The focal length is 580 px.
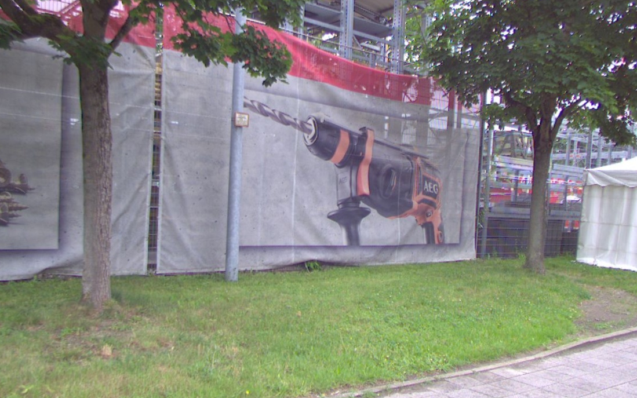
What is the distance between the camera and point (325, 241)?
35.1 ft

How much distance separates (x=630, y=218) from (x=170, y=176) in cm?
1084

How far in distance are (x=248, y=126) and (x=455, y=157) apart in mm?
5325

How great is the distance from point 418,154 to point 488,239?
135 inches

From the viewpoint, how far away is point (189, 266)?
29.7 feet

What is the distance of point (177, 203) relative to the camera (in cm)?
890

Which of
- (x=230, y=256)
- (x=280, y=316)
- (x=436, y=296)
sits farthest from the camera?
(x=230, y=256)

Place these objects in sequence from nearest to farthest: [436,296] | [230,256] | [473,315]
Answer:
[473,315], [436,296], [230,256]

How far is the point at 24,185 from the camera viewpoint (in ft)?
24.7

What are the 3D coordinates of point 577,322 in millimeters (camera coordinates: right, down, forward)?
(3191, 1478, 7191)

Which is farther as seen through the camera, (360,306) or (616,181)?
(616,181)

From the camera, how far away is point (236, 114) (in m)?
8.70

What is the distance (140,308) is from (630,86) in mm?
7824

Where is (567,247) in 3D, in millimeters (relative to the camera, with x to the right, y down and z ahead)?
(6864, 1287, 16149)

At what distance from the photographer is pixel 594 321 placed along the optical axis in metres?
7.40

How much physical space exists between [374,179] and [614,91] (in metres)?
4.38

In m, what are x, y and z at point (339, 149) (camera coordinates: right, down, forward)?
(0.38, -0.90, 10.96)

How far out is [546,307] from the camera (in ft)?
25.6

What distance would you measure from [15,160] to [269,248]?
4237 mm

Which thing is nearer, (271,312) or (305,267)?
(271,312)

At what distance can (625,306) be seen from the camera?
872 centimetres

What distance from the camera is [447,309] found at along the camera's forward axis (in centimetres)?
740

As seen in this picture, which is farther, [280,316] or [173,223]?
[173,223]
